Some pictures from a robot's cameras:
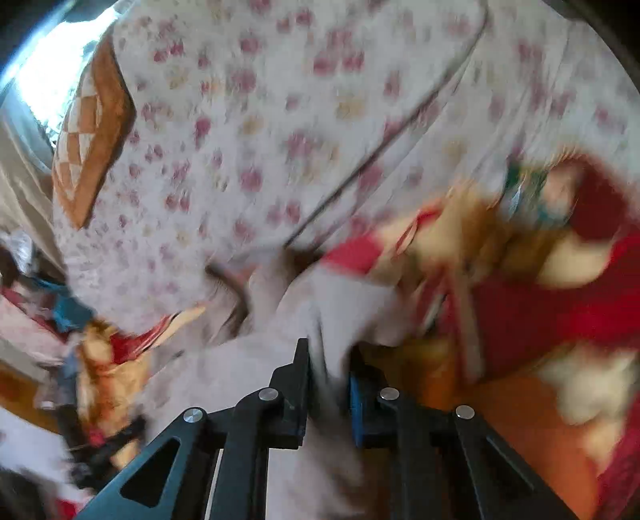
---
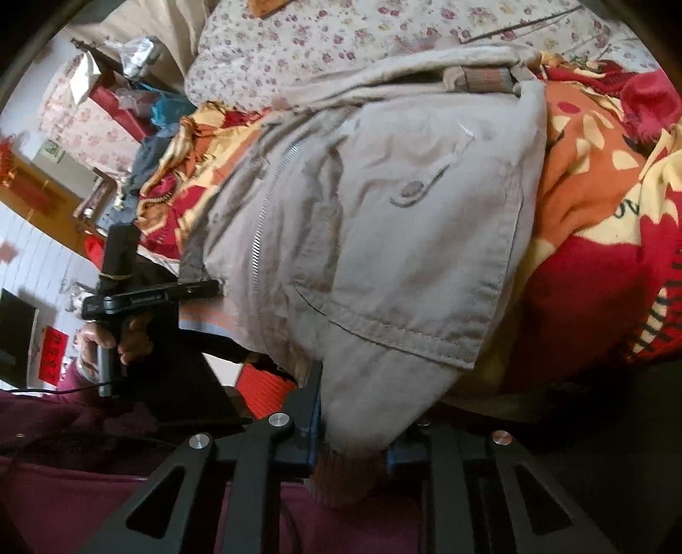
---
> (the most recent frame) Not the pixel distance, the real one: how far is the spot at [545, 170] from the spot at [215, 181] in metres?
0.495 m
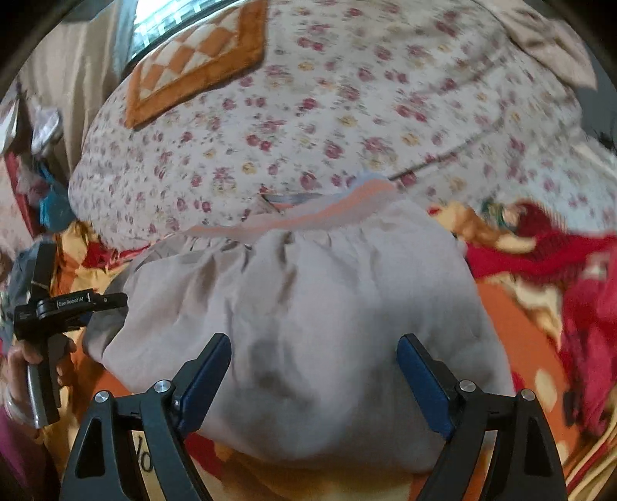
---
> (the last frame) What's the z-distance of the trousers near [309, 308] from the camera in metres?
0.148 m
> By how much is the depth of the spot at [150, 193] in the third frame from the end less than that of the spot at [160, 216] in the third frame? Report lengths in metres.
0.143 m
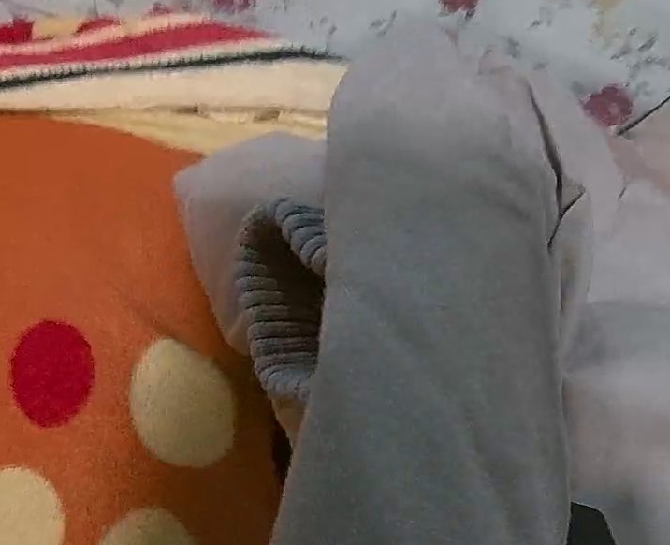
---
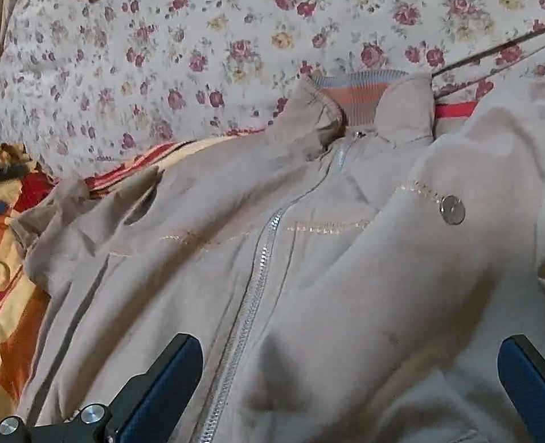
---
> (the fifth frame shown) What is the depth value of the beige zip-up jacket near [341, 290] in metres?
0.133 m
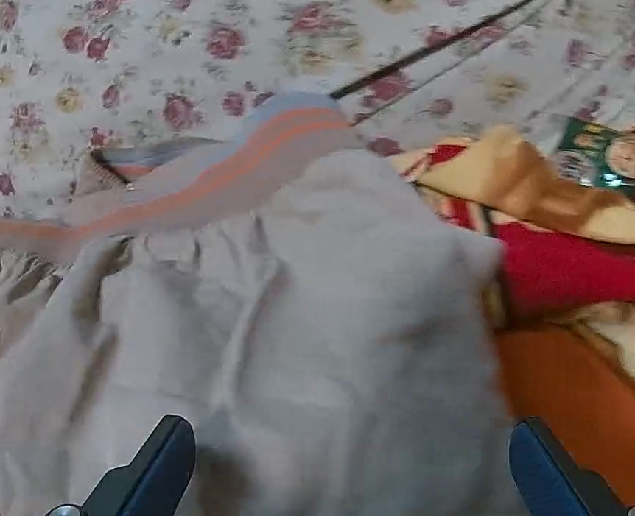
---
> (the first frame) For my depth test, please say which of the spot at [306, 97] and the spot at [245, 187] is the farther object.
the spot at [245, 187]
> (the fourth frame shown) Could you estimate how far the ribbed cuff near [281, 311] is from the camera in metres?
0.127 m
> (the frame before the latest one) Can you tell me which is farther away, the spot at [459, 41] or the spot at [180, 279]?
the spot at [459, 41]
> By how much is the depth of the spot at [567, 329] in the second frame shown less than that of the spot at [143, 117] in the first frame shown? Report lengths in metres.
0.124 m
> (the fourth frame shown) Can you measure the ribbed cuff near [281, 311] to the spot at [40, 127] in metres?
0.158 m
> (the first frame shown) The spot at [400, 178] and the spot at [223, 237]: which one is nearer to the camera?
the spot at [400, 178]
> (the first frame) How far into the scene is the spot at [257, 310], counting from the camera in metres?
0.216 m
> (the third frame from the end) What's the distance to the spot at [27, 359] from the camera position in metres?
0.152 m
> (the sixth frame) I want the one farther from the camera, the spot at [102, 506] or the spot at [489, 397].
the spot at [489, 397]
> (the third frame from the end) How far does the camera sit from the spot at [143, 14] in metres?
0.230 m
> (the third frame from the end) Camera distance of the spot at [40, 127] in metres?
0.213 m
